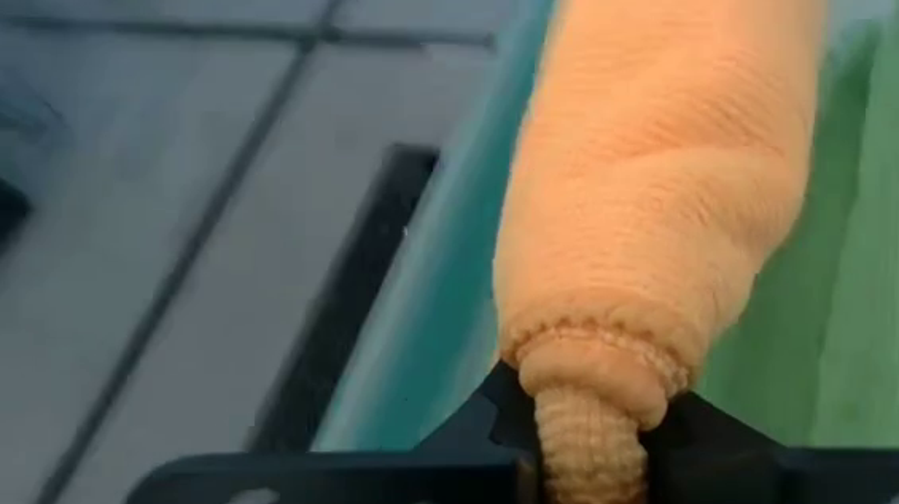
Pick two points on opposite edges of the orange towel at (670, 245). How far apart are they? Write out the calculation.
True size ≈ 4.8 cm
Edges: (505, 207), (761, 266)
Apparent size = √((761 - 505)² + (266 - 207)²) = 263 px
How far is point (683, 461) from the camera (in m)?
0.054
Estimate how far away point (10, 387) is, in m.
1.469
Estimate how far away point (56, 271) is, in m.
1.625
